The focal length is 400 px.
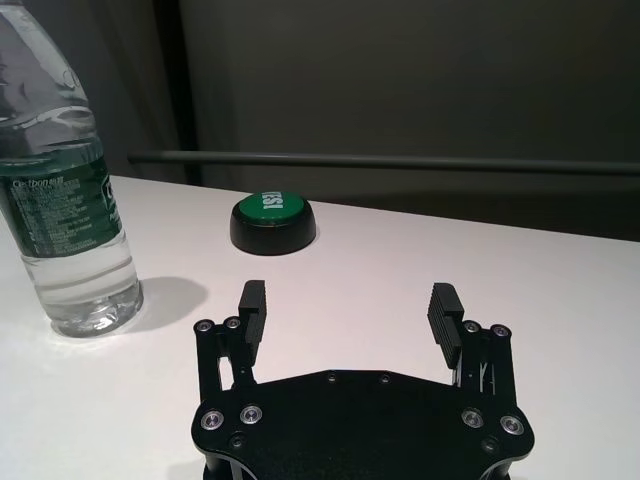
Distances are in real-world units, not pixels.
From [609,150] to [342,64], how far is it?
0.55m

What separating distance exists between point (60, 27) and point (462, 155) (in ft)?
2.38

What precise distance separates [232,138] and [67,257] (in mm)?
705

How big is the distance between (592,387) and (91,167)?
0.32 meters

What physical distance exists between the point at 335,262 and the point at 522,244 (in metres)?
0.19

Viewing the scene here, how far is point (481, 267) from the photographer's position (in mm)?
348

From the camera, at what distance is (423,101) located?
2.566 feet

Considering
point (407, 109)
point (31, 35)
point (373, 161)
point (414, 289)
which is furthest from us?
point (407, 109)

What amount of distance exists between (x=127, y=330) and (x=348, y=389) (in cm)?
22.2

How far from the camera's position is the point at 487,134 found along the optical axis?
792mm

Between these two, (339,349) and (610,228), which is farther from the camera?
(610,228)

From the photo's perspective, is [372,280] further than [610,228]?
No

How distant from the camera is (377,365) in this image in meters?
0.25

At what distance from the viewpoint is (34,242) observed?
0.22 meters

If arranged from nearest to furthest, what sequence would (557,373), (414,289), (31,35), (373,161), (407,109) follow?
(31,35) < (557,373) < (414,289) < (373,161) < (407,109)

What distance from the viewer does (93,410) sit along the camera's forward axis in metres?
0.22

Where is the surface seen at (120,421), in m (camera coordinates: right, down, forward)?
(-0.110, 0.097, 0.213)

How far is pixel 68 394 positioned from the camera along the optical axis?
22.8cm

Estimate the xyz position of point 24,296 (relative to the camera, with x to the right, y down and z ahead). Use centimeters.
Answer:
(-23.4, 4.1, 30.7)

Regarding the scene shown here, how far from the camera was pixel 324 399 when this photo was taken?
106 millimetres

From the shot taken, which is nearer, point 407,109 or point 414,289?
point 414,289

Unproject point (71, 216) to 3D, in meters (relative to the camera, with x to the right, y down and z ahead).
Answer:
(-0.143, -0.016, 0.223)

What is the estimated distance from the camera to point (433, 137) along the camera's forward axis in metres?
0.81
